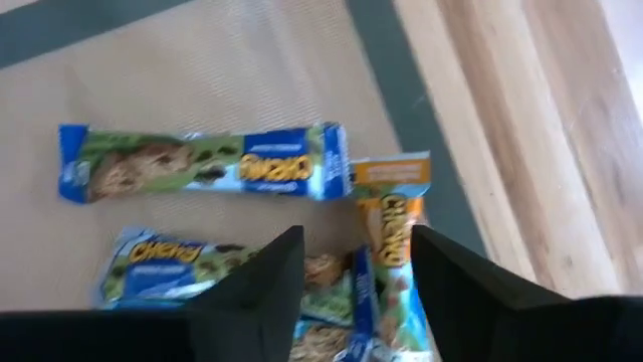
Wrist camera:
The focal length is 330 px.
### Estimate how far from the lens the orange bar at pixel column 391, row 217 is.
Estimated at 6 inches.

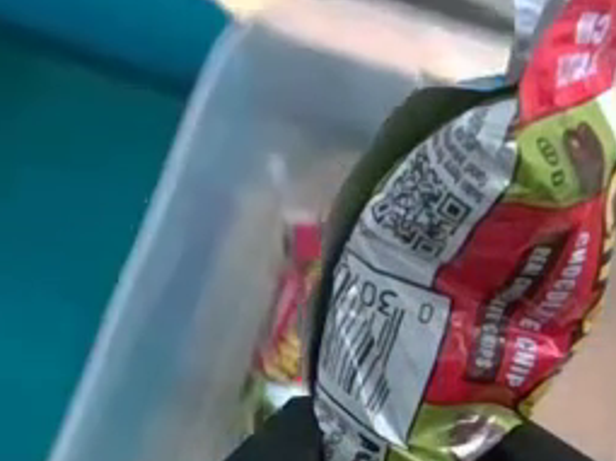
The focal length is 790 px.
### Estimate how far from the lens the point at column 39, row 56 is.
Estimated at 10 inches.

